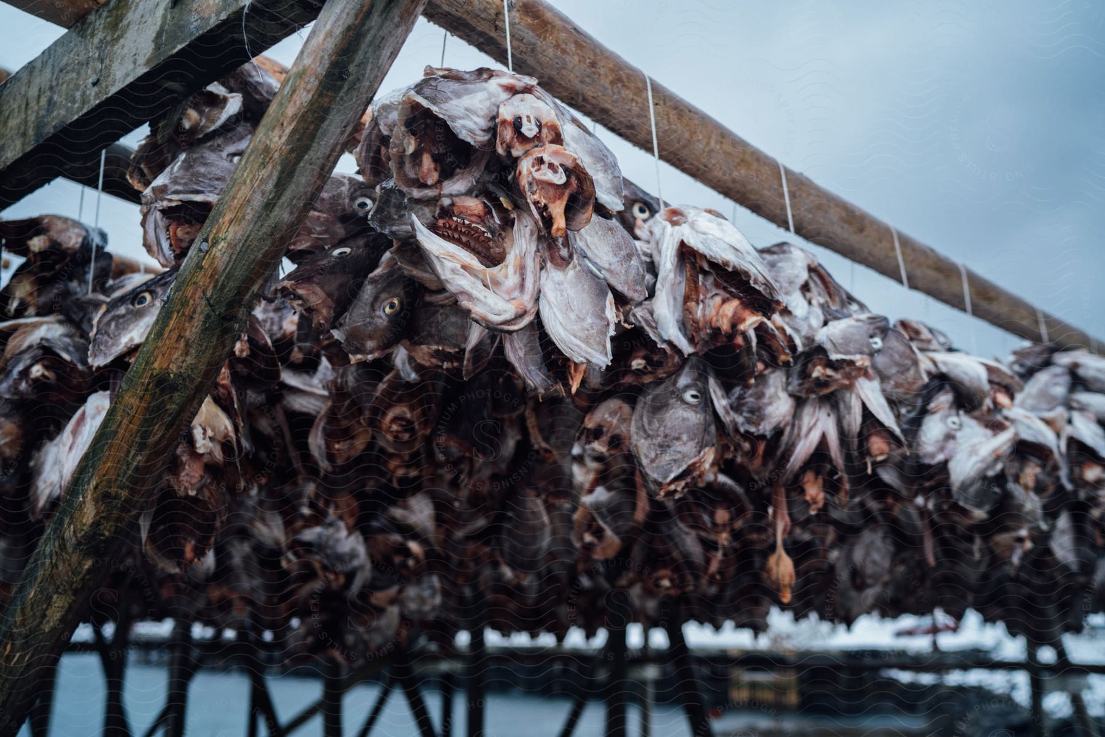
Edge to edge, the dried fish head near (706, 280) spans 17 cm.
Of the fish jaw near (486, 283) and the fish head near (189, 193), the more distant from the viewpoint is the fish head.
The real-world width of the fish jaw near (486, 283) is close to 14 cm.
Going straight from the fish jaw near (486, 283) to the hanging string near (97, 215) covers 116 cm.
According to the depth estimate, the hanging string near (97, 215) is 237 cm from the camera.
